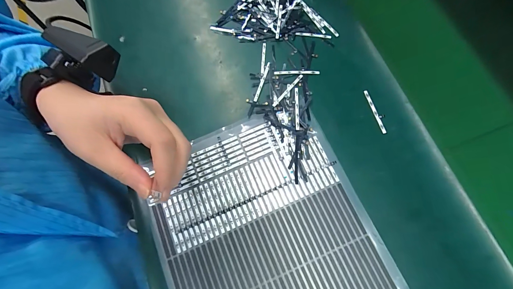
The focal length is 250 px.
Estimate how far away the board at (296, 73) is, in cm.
33.5
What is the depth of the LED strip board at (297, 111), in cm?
31.5
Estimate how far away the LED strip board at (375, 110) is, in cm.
31.4
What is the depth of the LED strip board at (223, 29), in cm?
36.6
